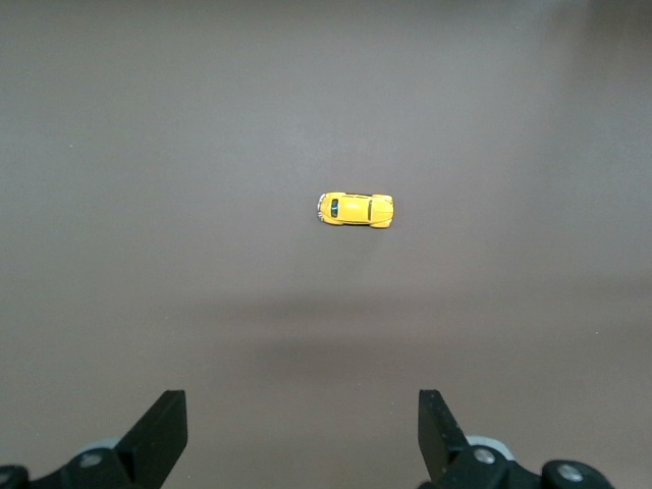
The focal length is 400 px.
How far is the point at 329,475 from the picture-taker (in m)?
0.634

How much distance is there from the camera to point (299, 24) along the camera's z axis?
55.6 centimetres

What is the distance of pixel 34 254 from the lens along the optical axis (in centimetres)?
57.7

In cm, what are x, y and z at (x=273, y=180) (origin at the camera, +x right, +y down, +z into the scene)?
(-8.2, -10.0, 58.0)

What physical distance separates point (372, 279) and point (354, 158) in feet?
0.602

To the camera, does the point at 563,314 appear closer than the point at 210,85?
No

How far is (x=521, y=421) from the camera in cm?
63.7

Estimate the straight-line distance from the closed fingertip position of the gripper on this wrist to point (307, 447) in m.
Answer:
0.529

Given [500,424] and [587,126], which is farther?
[500,424]

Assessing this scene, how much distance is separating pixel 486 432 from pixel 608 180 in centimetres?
44.0

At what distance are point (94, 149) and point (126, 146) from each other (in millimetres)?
47

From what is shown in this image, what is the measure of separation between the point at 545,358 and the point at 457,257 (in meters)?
0.221

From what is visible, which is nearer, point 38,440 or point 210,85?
point 210,85

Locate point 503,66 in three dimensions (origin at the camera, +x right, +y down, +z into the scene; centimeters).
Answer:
(25.6, -26.7, 57.4)

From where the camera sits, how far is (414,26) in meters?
0.563

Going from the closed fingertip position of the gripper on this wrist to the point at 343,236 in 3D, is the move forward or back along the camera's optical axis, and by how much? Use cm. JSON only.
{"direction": "forward", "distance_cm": 42.9}

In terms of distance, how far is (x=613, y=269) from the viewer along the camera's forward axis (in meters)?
0.615

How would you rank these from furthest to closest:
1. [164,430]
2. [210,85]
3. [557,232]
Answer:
[557,232]
[210,85]
[164,430]

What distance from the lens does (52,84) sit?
0.552 metres

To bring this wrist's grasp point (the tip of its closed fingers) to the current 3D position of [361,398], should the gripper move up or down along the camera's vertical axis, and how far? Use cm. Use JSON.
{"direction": "down", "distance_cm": 17.4}

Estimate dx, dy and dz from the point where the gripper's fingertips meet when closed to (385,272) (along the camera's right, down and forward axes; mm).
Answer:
(96, -26, 438)

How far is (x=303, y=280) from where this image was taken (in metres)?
0.598

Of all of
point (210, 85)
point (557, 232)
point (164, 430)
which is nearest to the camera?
point (164, 430)

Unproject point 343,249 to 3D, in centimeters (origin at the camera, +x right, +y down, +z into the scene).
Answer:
(2.2, 0.0, 59.6)

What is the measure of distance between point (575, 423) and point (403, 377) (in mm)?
298

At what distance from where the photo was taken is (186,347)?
23.71 inches

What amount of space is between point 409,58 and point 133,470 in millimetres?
592
